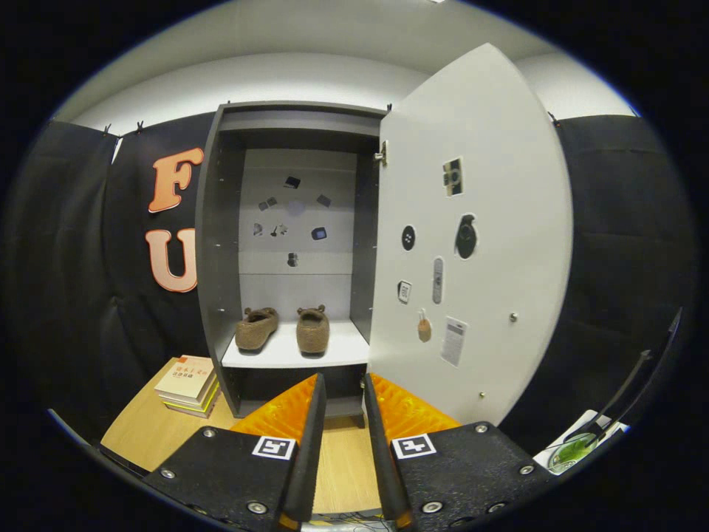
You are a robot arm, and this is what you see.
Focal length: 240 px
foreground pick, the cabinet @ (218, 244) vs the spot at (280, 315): The cabinet @ (218, 244).
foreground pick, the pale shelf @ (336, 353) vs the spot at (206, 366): The pale shelf @ (336, 353).
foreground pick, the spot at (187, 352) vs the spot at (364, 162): The spot at (364, 162).
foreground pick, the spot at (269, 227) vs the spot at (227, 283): The spot at (227, 283).
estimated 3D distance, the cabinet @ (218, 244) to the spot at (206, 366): 494 millimeters.
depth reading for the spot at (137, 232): 702 millimeters.
